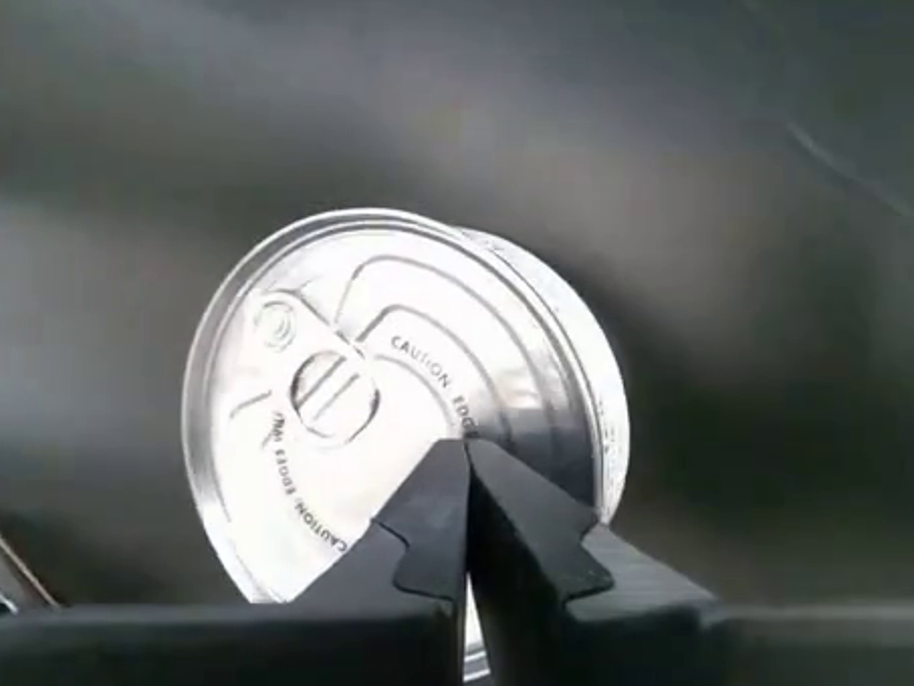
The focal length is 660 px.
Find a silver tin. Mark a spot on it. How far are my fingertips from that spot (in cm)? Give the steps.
Where the fingertips would meet: at (473, 465), depth ≈ 10.9 cm
Silver tin: at (394, 335), depth ≈ 11.5 cm
Forward = object depth − fingertip depth = 11.5 − 10.9 = 0.6 cm
Right of the fingertips ≈ -1.3 cm
Down from the fingertips ≈ -2.2 cm
Total distance = √(forward² + right² + down²) = √(0.6² + (-1.3)² + (-2.2)²) = 2.6 cm
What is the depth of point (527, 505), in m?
0.079
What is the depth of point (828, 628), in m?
0.034
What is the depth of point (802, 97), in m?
0.109
